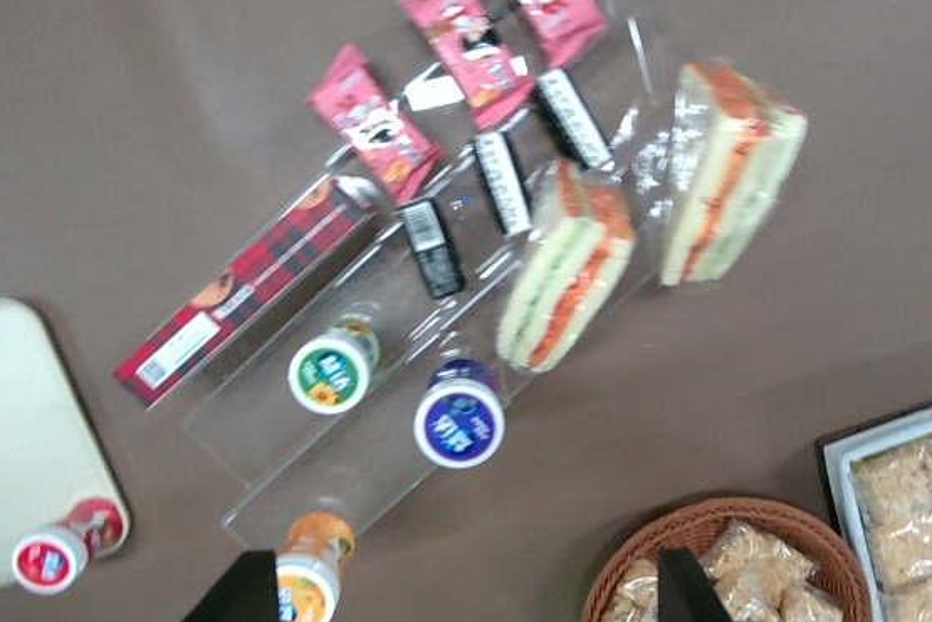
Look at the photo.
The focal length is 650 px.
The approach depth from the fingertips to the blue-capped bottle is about ten inches.
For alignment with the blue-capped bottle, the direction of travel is left.
